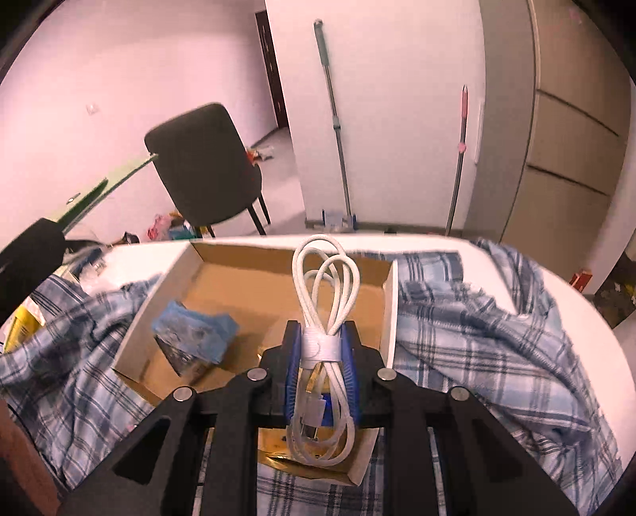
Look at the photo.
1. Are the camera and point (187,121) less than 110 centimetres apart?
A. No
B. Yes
B.
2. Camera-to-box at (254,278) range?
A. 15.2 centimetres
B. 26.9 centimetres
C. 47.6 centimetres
B.
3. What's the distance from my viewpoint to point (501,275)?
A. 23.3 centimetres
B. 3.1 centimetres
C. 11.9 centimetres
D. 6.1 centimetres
A.
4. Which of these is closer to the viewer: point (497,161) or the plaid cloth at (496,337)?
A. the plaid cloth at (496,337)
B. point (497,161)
A.
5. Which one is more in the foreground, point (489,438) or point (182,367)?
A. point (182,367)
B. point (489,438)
B.
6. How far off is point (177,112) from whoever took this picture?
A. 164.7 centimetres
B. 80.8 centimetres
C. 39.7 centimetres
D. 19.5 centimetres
A.
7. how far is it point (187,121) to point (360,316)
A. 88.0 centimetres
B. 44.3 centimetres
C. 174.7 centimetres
A.
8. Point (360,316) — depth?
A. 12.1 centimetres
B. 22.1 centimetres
B.
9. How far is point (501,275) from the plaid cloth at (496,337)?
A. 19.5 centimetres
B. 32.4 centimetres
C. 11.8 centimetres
C.
